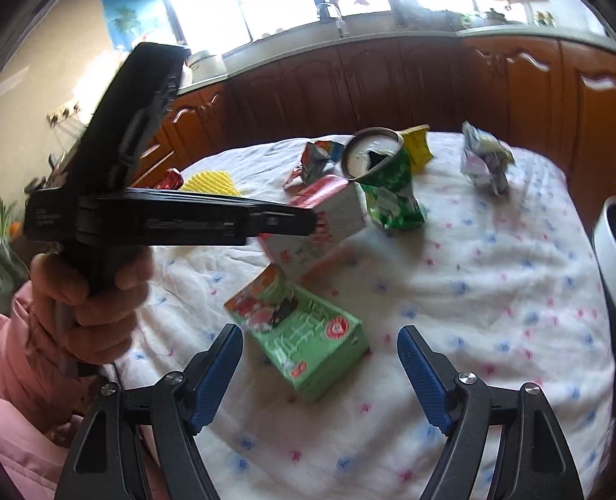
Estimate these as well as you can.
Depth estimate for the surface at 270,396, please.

131 mm

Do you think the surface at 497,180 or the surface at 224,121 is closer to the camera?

the surface at 497,180

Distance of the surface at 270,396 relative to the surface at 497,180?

266 mm

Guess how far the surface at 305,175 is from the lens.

290 mm

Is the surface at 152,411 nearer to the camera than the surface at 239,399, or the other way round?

the surface at 152,411

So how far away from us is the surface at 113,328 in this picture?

105 mm

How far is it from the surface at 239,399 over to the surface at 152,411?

92 mm

